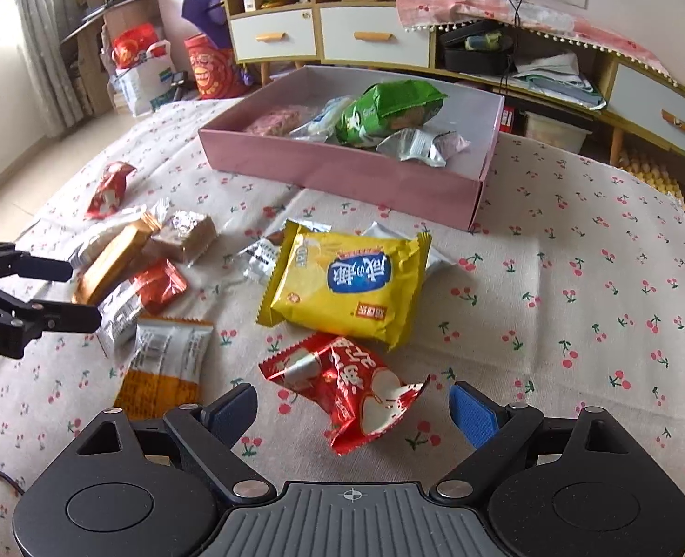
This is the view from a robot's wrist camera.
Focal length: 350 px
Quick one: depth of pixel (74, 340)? 19.6 centimetres
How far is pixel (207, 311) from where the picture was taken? 20.2 centimetres
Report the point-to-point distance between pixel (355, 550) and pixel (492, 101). 39.4 centimetres
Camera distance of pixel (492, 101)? 31.6 centimetres
